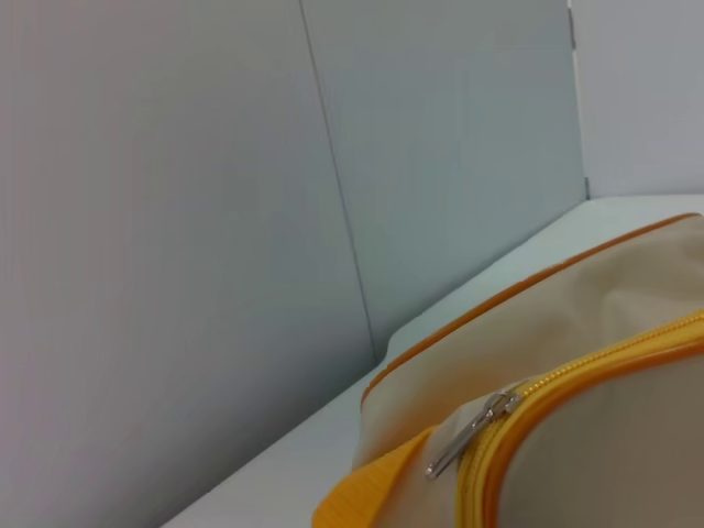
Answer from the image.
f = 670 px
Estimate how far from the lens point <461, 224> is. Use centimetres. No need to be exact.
Around 59 cm.
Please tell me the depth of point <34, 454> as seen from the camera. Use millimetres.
I'd say 347 mm.
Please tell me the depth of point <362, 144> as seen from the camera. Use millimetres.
Maybe 494 mm.
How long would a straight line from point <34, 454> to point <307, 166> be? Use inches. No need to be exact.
I get 9 in.
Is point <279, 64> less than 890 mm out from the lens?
Yes
